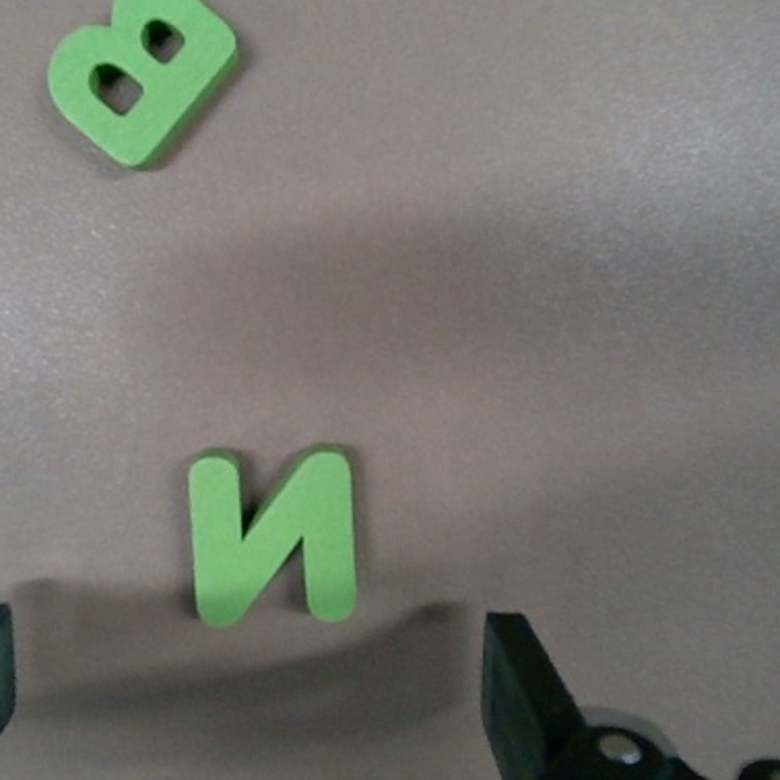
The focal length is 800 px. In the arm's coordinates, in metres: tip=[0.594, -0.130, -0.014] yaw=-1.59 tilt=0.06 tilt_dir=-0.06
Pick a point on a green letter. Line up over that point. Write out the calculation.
Green letter: at (308, 512)
Going straight down, the gripper lands at: (249, 649)
Gap right in the picture ≈ 0.013 m
Gap up in the picture ≈ 0.031 m
Picture right, in the arm's axes = (cos(yaw), sin(yaw)) = (cos(-1.59), sin(-1.59)) = (-0.019, -1.000)
Picture up, in the arm's axes = (-sin(yaw), cos(yaw)) = (1.000, -0.019)
Move = gap right * picture right + gap up * picture up = 0.013 * (-0.019, -1.000) + 0.031 * (1.000, -0.019) = (0.031, -0.014) m
Target = tip + move = (0.594, -0.130) + (0.031, -0.014) = (0.625, -0.144) m
Distance to move = sqrt(0.031^2 + (-0.014)^2) = 0.034 m
Lined up before the move (within 0.02 m)? 0.034 >= 0.02, so no
